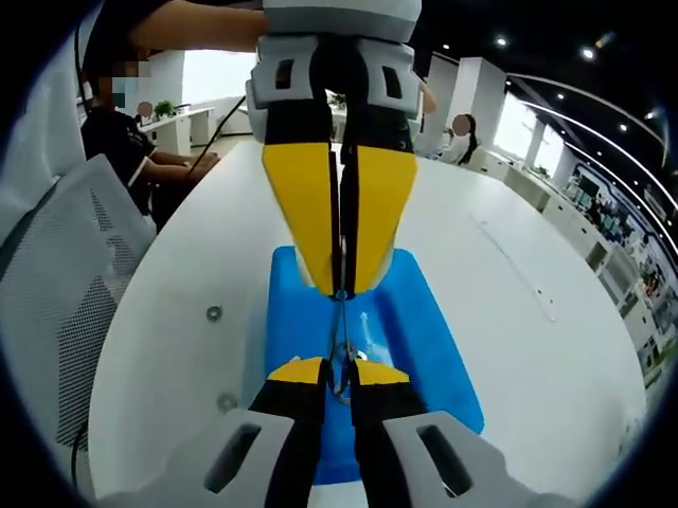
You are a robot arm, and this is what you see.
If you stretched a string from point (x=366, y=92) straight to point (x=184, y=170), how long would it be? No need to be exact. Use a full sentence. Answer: The Euclidean distance from point (x=366, y=92) to point (x=184, y=170) measures 83 centimeters.
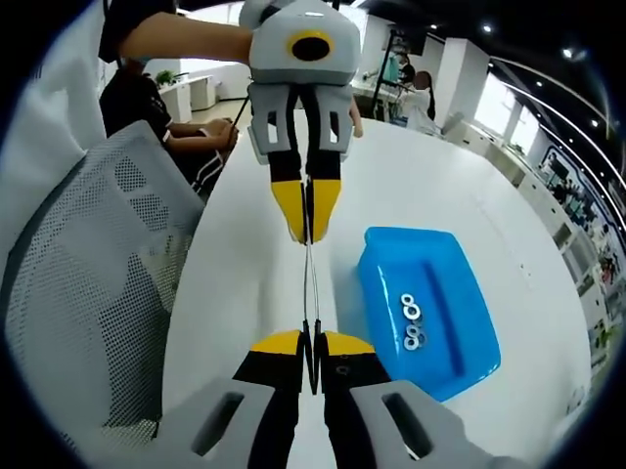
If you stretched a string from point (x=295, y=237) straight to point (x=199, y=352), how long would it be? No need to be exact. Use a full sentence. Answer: The Euclidean distance from point (x=295, y=237) to point (x=199, y=352) measures 13 centimeters.
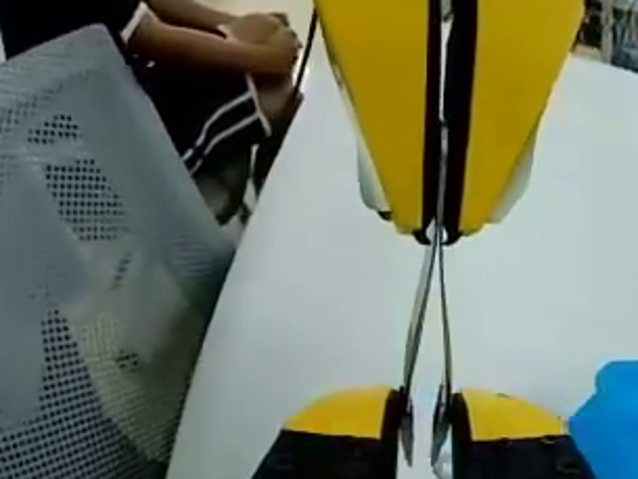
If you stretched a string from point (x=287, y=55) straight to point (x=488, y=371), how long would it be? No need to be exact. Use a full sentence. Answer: The Euclidean distance from point (x=287, y=55) to point (x=488, y=371) measures 74 centimeters.
